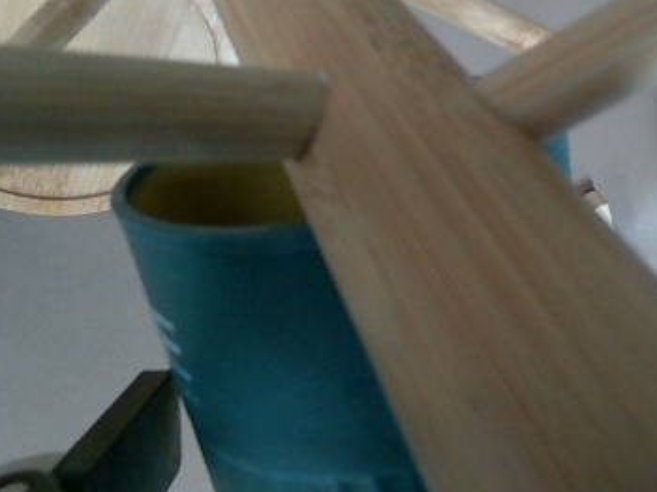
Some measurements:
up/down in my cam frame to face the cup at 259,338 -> Up
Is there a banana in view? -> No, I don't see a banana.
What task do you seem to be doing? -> Possibly handling a wooden rack near a cup
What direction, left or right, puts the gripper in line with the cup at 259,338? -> Left
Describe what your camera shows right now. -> A pale wooden bar with round pegs sticking out from it cuts across the view, close to the camera. Behind it is a teal cup with a yellowish inside, standing on a grey surface. A round wooden piece is at the upper left, and a dark object, perhaps part of a gripper, is at the lower left.
